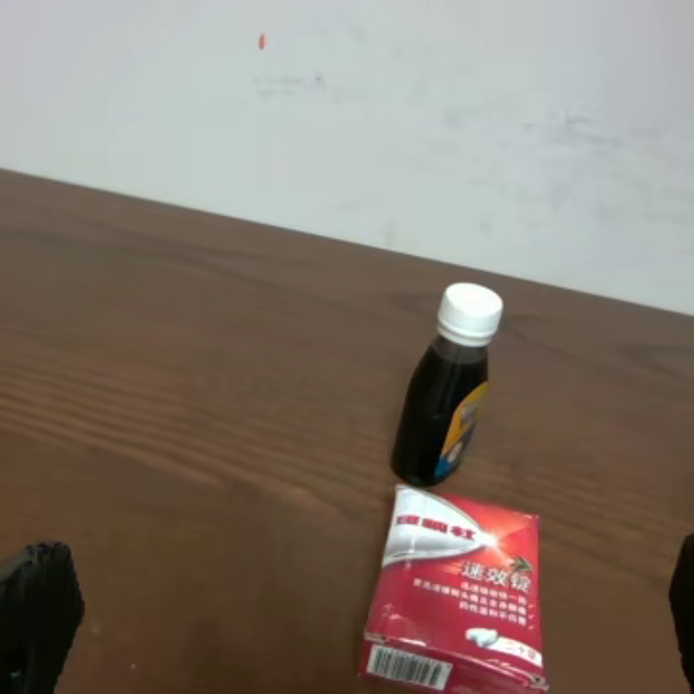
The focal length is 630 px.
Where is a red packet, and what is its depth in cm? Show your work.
Location: (453, 627)
Edge pixels: (378, 580), (538, 615)
Size in pixels = √((538 − 378)² + (615 − 580)²) = 164 px
Real size ≈ 6.5 cm
Depth = focal length × real size ÷ size in pixels = 630 × 6.5 ÷ 164 = 25.0 cm
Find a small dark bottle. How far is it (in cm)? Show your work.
Location: (448, 384)
Edge pixels: (412, 375), (482, 396)
Size in pixels = √((482 − 412)² + (396 − 375)²) = 73 px
Real size ≈ 3.8 cm
Depth = focal length × real size ÷ size in pixels = 630 × 3.8 ÷ 73 = 32.8 cm
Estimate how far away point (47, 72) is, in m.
0.575
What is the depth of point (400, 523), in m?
0.280
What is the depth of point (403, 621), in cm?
23.9
